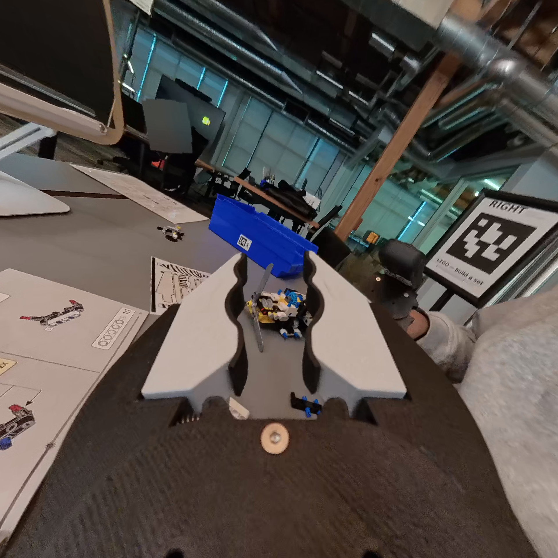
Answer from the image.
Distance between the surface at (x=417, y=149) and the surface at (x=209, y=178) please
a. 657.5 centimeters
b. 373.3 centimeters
b.
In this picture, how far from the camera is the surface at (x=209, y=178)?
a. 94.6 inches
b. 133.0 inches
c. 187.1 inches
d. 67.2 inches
c.
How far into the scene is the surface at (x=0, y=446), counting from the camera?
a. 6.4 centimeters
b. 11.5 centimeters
b.
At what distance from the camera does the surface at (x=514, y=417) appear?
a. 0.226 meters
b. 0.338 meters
a.
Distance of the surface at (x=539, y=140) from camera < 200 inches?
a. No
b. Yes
b.
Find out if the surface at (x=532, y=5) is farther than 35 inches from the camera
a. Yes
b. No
a.
